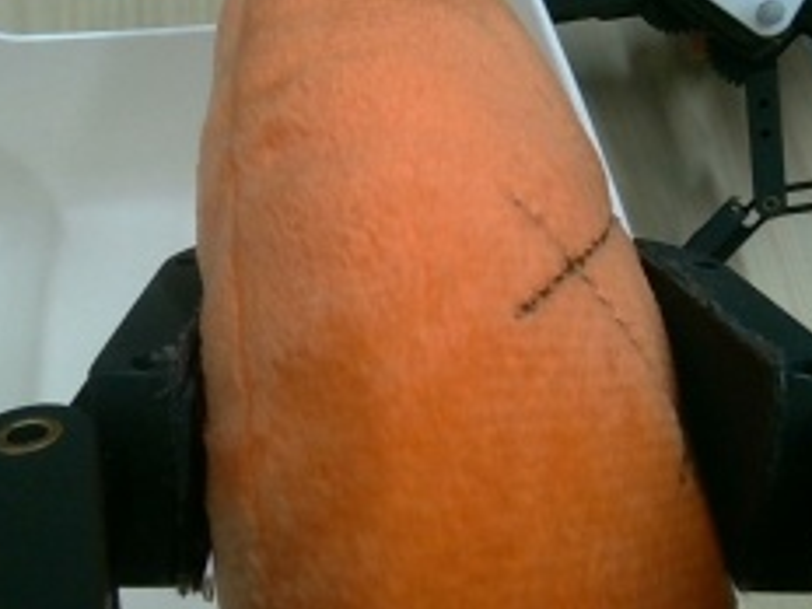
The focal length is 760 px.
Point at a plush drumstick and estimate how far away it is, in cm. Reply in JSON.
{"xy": [460, 523], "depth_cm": 6.4}
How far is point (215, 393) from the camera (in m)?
0.076
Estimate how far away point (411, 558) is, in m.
0.063
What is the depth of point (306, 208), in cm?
7.4
